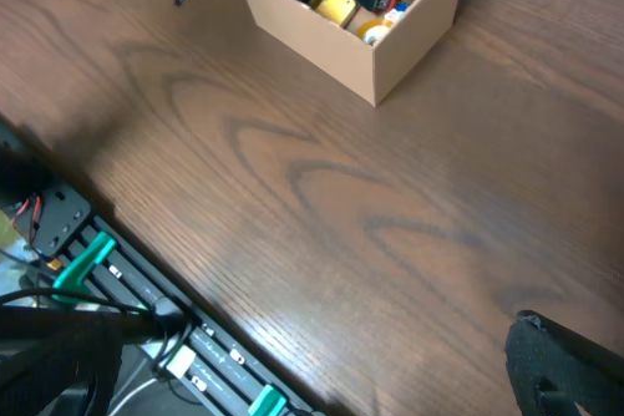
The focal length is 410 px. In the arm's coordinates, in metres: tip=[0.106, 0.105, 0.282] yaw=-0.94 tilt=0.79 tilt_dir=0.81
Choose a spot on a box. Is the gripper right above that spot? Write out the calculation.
Box: pixel (368, 66)
Where the gripper would land: (363, 342)
Gap right in the image ≈ 0.015 m
Gap up in the image ≈ 0.246 m
Image right, in the arm's axes = (cos(yaw), sin(yaw)) = (cos(-0.94), sin(-0.94)) = (0.590, -0.808)
Image up, in the arm's axes = (-sin(yaw), cos(yaw)) = (0.808, 0.590)
Move = gap right · image right + gap up · image up = 0.015 · (0.590, -0.808) + 0.246 · (0.808, 0.590) = (0.208, 0.133) m
Goal = tip + move = (0.106, 0.105) + (0.208, 0.133) = (0.314, 0.238) m
Distance to move = √(0.208² + 0.133²) = 0.247 m
Lined up (within 0.02 m)? 0.247 ≥ 0.02, so no
